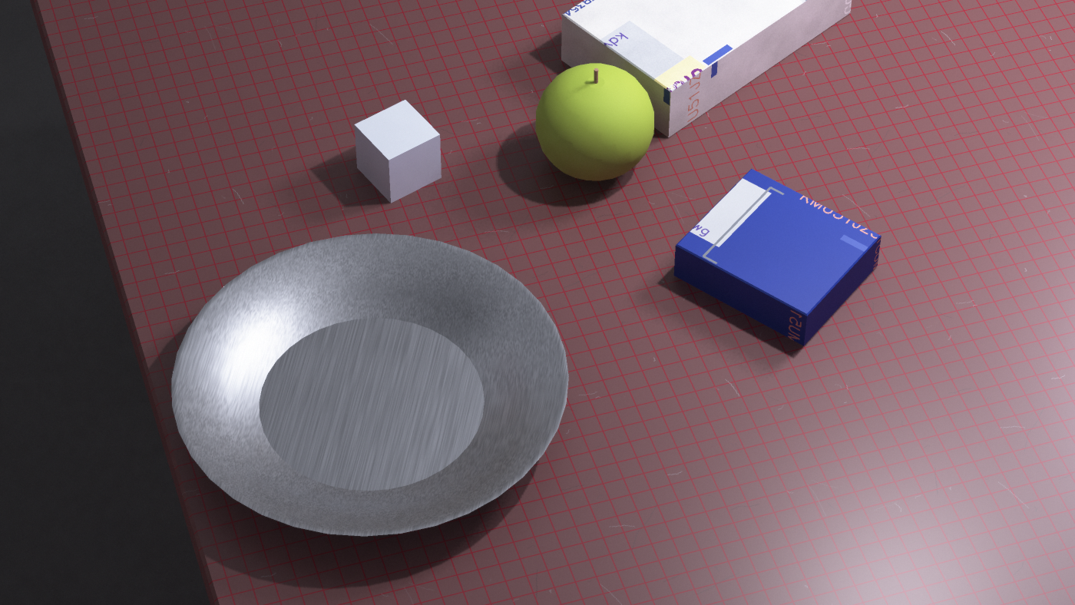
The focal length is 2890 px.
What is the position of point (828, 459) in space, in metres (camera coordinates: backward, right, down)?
(-1.587, 0.159, 0.086)

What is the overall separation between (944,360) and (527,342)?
0.777 ft

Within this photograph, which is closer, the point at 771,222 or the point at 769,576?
the point at 769,576

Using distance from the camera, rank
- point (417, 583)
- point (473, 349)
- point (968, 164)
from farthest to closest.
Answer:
point (968, 164)
point (473, 349)
point (417, 583)

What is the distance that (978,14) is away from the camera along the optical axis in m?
1.83

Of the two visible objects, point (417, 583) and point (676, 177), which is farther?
point (676, 177)

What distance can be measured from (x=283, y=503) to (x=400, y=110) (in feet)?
0.94

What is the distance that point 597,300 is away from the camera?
5.463ft

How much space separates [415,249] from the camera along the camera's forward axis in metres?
1.66

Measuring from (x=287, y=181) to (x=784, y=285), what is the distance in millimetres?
310

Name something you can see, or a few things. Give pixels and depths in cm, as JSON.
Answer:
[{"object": "block", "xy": [398, 150], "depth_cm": 169.5}, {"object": "plate", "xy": [369, 385], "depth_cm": 161.7}]

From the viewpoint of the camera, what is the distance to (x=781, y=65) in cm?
179.7

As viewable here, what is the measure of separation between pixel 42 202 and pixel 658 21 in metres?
1.02

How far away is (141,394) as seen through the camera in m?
2.49

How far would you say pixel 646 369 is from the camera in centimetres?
163.0

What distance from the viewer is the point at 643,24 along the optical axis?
69.42 inches

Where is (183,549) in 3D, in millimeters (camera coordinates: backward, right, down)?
(-2375, -290, 203)

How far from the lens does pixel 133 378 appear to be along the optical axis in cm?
249.9
